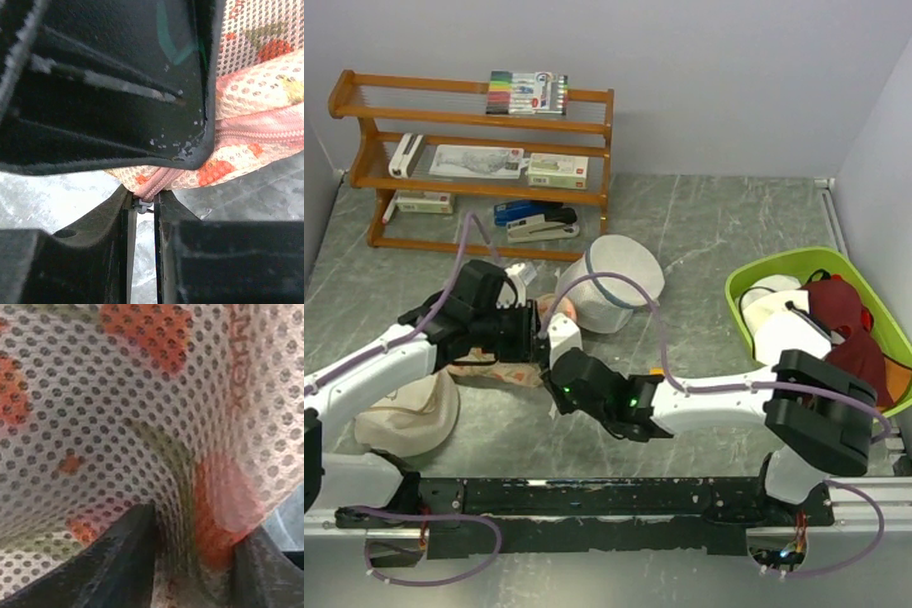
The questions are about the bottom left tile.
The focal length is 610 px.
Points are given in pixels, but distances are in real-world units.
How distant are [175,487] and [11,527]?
42mm

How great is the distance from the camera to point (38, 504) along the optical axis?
14.8cm

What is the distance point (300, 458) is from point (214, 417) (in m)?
0.019

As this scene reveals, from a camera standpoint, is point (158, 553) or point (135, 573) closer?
point (135, 573)

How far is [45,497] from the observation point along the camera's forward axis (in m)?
0.147

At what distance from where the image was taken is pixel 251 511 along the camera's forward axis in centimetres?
11.8

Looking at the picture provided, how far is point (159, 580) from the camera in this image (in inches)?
5.94

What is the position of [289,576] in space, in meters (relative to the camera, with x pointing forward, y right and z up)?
(0.095, 0.022, -0.019)

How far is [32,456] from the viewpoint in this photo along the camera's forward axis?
0.465 feet

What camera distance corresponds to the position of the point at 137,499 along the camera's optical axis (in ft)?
0.478

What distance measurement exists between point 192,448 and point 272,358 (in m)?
0.030

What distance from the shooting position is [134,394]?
0.133 m

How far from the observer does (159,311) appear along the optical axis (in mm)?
122

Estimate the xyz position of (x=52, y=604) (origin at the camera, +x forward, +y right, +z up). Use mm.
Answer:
(86, -13, -20)

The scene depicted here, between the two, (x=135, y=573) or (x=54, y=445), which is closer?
(x=135, y=573)

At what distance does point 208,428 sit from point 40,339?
0.040 metres

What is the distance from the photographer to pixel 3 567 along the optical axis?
0.507ft

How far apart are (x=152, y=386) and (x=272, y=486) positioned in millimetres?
34

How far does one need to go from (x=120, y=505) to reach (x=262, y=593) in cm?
6.4

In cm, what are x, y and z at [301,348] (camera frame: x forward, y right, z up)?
(10.5, 2.7, 1.9)
